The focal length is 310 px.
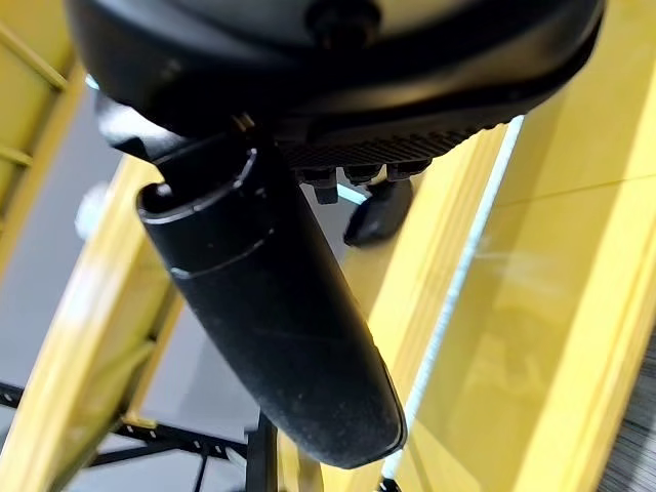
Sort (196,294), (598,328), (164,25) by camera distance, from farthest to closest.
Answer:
(598,328), (196,294), (164,25)

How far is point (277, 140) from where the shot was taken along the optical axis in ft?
0.209

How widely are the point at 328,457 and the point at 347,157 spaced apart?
0.275 ft

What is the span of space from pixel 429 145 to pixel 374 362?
5.8 centimetres

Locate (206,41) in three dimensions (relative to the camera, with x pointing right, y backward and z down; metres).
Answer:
(-0.017, -0.042, -0.030)

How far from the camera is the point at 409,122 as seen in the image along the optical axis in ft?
0.205

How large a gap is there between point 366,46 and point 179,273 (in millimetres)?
52

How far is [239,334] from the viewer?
6.7 cm

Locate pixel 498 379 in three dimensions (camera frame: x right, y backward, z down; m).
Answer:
(0.347, -0.618, 0.251)

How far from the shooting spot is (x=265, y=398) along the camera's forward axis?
0.076 metres

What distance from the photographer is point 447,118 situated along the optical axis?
0.063 m

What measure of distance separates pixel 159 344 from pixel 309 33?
29.92 inches

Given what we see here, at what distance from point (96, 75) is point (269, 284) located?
0.148 feet

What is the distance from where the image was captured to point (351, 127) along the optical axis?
0.061 m

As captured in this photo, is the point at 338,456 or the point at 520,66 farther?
the point at 338,456

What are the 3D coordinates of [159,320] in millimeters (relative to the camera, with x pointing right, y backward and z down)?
(-362, -665, 141)

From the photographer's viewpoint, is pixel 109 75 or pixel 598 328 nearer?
pixel 109 75

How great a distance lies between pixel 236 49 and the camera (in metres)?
0.044

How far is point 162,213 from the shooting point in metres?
0.057

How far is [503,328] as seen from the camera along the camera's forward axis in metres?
0.652

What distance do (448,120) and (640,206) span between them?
66.1 cm

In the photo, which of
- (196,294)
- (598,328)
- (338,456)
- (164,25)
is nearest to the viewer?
(164,25)
